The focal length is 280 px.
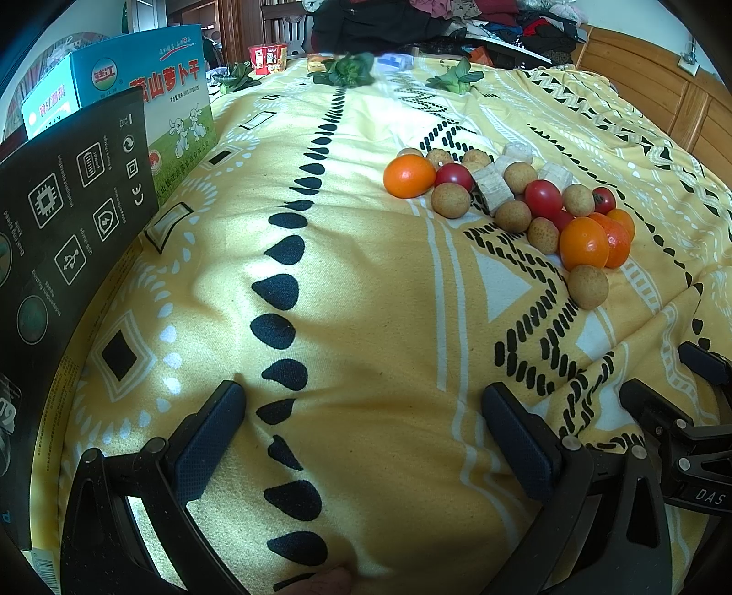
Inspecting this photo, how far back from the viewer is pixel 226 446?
72mm

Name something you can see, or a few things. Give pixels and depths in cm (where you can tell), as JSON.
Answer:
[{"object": "yellow cloth", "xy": [366, 298], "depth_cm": 11.0}, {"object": "black box", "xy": [68, 219]}, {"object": "blue-green carton", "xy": [174, 100], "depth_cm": 14.8}]

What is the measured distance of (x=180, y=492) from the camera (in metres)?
0.049

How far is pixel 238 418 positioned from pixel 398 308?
71mm

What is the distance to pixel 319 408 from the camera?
8.5cm

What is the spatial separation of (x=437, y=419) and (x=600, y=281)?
0.391ft

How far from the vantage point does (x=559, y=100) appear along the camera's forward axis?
498mm

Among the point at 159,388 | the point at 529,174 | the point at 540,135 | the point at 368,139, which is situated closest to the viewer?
the point at 159,388

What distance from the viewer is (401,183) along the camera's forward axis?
0.171 metres

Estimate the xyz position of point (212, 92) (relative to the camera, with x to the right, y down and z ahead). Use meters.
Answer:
(-0.404, -0.563, 0.500)

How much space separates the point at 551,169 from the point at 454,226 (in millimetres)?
123

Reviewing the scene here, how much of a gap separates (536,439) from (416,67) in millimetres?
1029

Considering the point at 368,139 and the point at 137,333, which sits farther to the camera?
the point at 368,139

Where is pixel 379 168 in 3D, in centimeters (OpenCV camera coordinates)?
(1.1, -10.5, 19.7)

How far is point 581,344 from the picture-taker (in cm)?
10.4

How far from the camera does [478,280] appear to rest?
0.399 ft

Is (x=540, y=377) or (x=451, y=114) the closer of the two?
(x=540, y=377)

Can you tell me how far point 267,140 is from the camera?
0.211m
